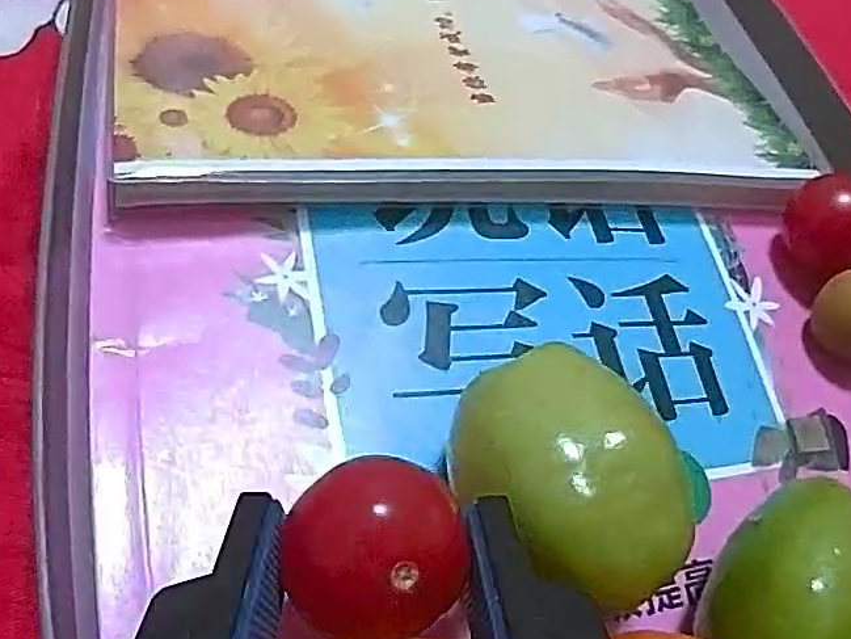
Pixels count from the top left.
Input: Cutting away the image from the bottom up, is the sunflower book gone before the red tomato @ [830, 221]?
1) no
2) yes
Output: 1)
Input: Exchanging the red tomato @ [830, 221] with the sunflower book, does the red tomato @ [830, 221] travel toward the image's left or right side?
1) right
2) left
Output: 2)
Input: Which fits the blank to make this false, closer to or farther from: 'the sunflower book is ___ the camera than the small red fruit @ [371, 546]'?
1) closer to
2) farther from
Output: 1)
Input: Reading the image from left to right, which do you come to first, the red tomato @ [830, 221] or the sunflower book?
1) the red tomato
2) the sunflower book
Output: 2)
